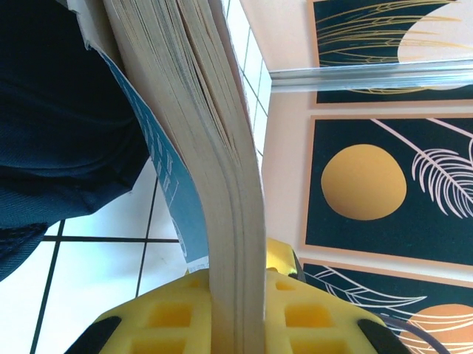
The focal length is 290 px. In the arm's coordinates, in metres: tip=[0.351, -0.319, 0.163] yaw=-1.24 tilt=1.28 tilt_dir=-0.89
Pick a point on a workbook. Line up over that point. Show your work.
Workbook: at (196, 128)
Spot straight below the gripper: (4, 246)
Error right in the image ≈ -0.022 m, after correcting for the viewing angle (in raw pixels, the point is right of the landing spot)
Error up in the image ≈ 0.049 m
Image right, in the arm's axes = (cos(yaw), sin(yaw)) = (cos(-1.24), sin(-1.24)) = (0.325, -0.946)
Image up, in the arm's axes = (-sin(yaw), cos(yaw)) = (0.946, 0.325)
Move = error right × image right + error up × image up = -0.022 × (0.325, -0.946) + 0.049 × (0.946, 0.325) = (0.039, 0.037) m
Goal = tip + move = (0.351, -0.319) + (0.039, 0.037) = (0.390, -0.282) m
Length of the move = √(0.039² + 0.037²) = 0.054 m
Lined up to begin with (within 0.02 m)? 0.054 ≥ 0.02, so no
